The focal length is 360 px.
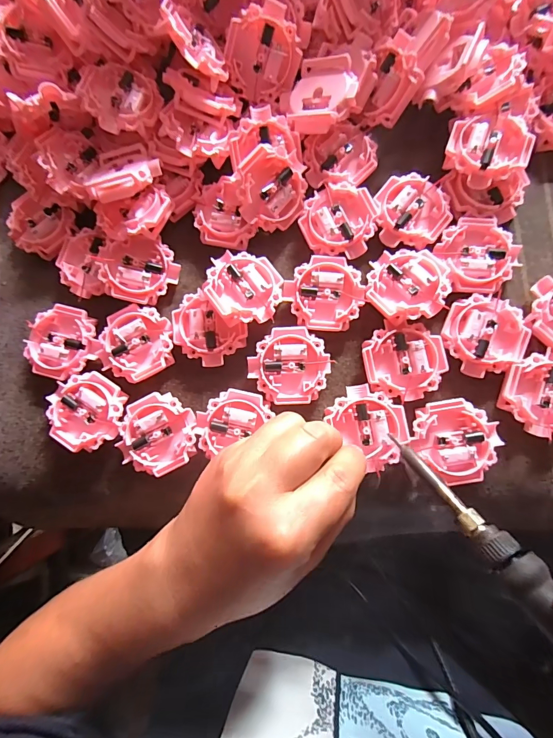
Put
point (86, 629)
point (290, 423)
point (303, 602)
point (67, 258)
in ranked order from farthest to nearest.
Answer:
point (303, 602) > point (67, 258) > point (86, 629) > point (290, 423)

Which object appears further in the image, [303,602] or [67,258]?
[303,602]

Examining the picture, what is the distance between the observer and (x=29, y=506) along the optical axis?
0.27 metres

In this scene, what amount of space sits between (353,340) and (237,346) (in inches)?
3.27

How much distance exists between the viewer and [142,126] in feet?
0.81

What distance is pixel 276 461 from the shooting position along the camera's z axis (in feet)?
0.58

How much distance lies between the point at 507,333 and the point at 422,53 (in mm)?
203

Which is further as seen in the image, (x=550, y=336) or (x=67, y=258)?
(x=67, y=258)

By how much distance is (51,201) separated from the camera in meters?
0.26

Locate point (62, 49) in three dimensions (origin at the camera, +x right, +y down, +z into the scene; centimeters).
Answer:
(-15.0, -22.4, 24.5)

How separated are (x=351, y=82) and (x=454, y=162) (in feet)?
0.30

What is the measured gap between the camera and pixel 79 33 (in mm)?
231

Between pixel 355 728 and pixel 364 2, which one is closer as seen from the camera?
pixel 355 728

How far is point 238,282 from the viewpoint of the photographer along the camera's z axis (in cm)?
24.9

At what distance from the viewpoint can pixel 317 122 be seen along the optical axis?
25.0 cm

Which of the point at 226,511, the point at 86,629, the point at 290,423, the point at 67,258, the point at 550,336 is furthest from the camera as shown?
the point at 67,258

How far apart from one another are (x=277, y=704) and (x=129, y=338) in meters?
0.26

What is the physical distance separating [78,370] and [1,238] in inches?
5.33

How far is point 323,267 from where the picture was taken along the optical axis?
0.25 metres

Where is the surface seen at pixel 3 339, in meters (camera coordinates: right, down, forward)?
(-0.213, -0.023, 0.275)

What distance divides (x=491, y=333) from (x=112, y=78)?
314 mm

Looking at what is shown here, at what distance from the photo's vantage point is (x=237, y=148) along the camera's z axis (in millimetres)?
244

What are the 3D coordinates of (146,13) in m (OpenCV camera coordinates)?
(-0.087, -0.238, 0.236)
